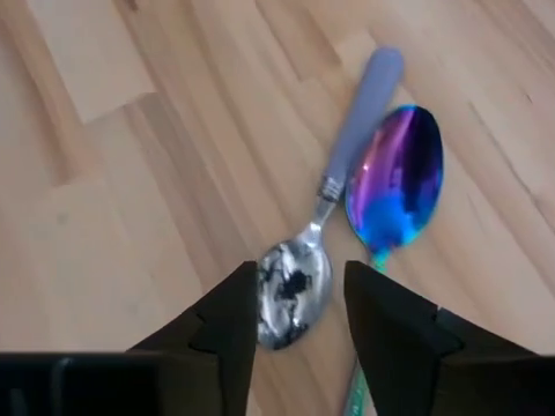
How far do you reckon the spot at <14, 310> is from the silver-bowled spoon at <297, 282> (cm)?
Answer: 13.0 cm
Which one is closer up, the silver-bowled spoon at <297, 282> or the spot at <331, 131>?
Answer: The silver-bowled spoon at <297, 282>
Can you estimate how far the spot at <9, 217> is from the spot at <331, 131> (cm)?
Answer: 16.4 cm
What depth does the camera see the spot at <9, 217> at (cm)?
Answer: 17.8 cm
From the camera, how far is the spot at <14, 310> (cm)?
Answer: 16.7 cm
Along the viewing direction, how far away is the spot at <422, 239> (cm)?
Answer: 18.3 cm
Guess how far the spot at <155, 139> is from the lens. Measure in cm.
Answer: 19.0 cm
